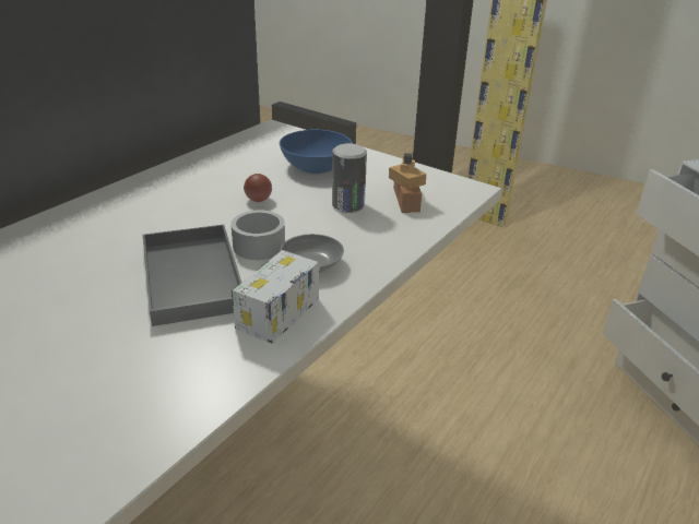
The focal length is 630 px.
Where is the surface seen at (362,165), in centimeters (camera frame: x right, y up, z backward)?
(2.4, 18.4, -120.5)

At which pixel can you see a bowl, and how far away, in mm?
[316,249], 1121 mm

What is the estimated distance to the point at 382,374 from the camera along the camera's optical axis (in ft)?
7.182

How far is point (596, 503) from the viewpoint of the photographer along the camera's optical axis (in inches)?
69.65

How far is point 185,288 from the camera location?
101.8 centimetres

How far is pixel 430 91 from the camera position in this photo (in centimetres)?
286.7

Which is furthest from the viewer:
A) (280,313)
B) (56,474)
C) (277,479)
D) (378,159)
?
(277,479)

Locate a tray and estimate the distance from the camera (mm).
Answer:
(189, 274), 1052 mm

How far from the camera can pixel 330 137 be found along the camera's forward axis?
146.6cm

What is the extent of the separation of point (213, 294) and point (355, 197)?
0.367 metres

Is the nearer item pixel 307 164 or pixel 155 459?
pixel 155 459

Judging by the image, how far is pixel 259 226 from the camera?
3.808ft

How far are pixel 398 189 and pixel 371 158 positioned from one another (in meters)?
0.217

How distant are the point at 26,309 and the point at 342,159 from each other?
588 mm

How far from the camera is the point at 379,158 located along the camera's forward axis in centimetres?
148.3

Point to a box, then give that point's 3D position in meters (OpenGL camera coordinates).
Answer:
(275, 296), at (-0.104, -0.048, -0.892)

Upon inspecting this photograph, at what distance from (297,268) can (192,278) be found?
0.654 feet

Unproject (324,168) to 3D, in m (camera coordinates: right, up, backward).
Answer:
(-0.053, 0.202, -1.368)

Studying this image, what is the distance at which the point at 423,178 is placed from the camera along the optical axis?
4.129 ft

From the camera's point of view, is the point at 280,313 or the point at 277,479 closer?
the point at 280,313
